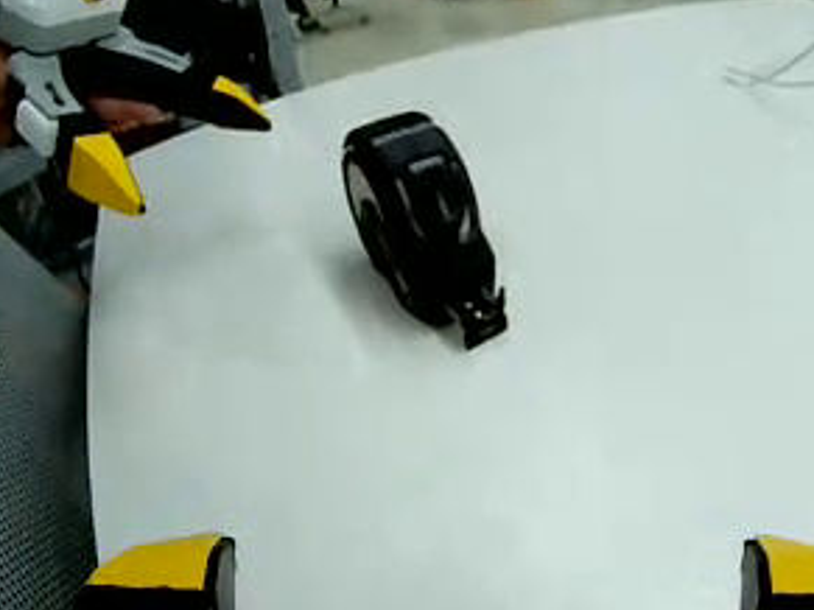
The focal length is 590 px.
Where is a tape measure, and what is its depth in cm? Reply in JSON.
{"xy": [409, 188], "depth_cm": 25.8}
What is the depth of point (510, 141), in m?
0.418
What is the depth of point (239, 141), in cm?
50.7
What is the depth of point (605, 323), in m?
0.261
